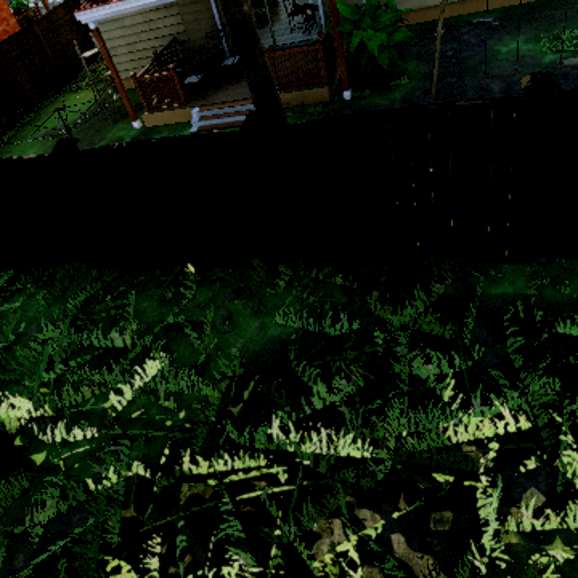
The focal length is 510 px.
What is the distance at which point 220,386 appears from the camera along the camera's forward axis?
21.6 ft

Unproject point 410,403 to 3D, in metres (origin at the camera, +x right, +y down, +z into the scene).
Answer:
(1.30, 1.25, 5.99)

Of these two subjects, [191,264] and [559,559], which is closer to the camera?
[559,559]

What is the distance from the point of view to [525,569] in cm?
468

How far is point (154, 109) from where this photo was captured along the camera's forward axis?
42.6ft

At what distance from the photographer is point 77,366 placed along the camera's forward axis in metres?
7.51

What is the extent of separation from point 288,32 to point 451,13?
4.49 m

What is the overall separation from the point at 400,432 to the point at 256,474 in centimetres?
161

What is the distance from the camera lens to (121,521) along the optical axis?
5621mm

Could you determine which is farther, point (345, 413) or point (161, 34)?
point (161, 34)

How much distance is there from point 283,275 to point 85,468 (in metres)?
3.73

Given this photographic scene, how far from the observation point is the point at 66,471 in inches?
243

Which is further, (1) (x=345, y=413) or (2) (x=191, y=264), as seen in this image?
(2) (x=191, y=264)

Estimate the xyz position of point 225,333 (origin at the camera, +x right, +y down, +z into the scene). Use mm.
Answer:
(-934, 604, 7237)

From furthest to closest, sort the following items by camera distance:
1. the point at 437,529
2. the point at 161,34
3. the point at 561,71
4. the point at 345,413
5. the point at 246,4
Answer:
the point at 161,34
the point at 561,71
the point at 246,4
the point at 345,413
the point at 437,529

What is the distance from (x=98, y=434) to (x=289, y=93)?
8.71m

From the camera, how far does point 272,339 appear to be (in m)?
7.03

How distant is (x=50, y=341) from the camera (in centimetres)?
779

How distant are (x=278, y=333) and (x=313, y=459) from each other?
1886 millimetres

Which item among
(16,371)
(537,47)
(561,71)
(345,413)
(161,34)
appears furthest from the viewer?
(161,34)

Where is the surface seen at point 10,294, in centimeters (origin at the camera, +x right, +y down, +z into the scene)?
(-524, 10, 912)

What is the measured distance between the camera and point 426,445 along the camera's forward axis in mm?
5560

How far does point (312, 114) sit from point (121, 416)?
791 centimetres
